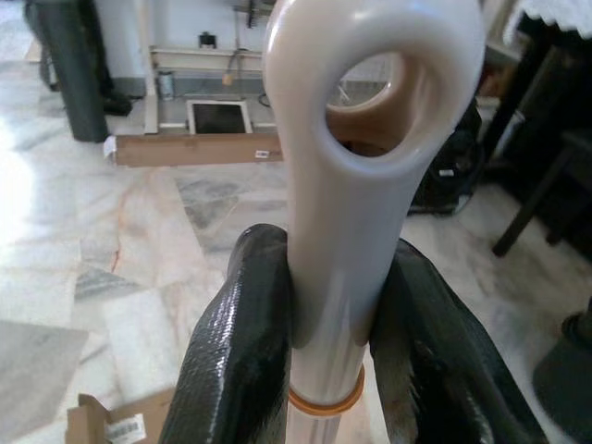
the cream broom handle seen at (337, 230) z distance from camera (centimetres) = 7.1
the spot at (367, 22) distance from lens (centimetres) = 6.9
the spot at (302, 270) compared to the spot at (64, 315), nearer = spot at (302, 270)
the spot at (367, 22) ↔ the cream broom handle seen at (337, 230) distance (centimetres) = 3.9
